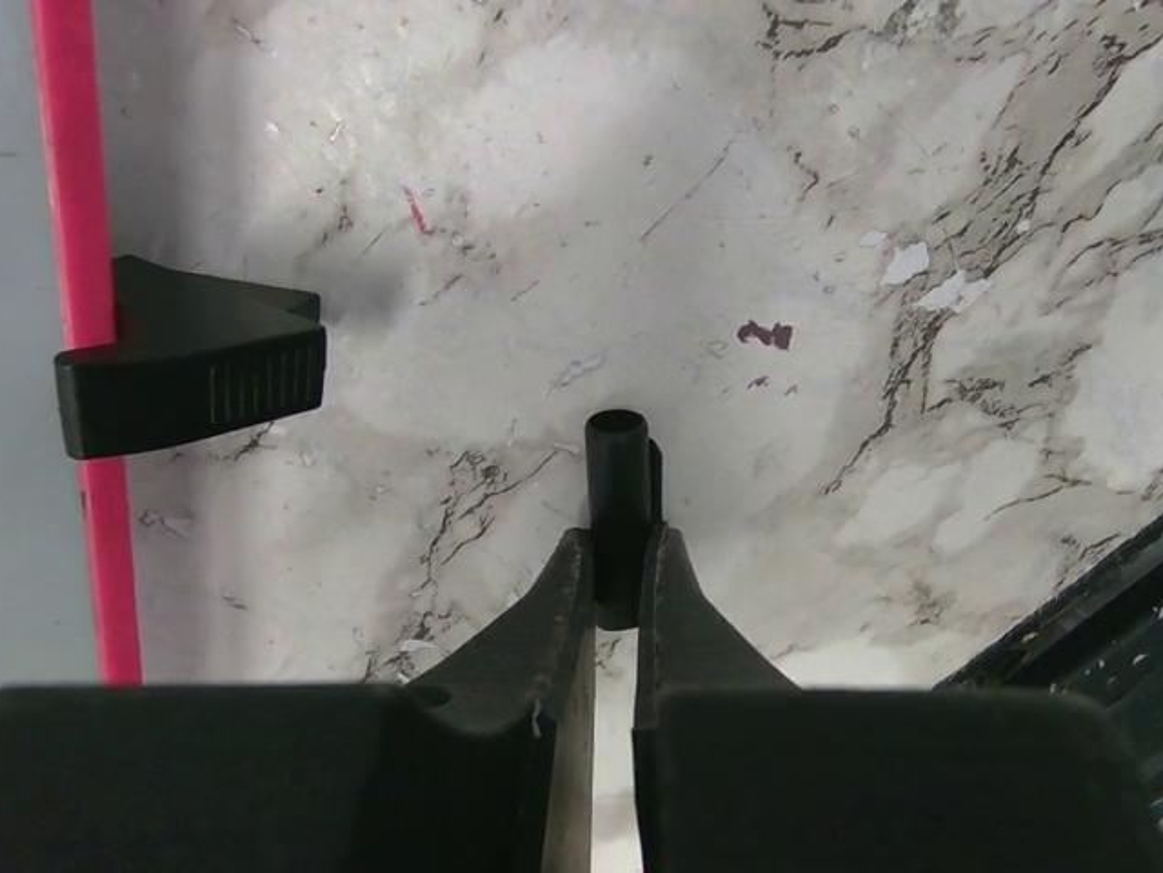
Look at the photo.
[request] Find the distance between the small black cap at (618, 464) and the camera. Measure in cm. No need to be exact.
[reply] 14
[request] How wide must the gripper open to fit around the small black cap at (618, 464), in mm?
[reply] 12
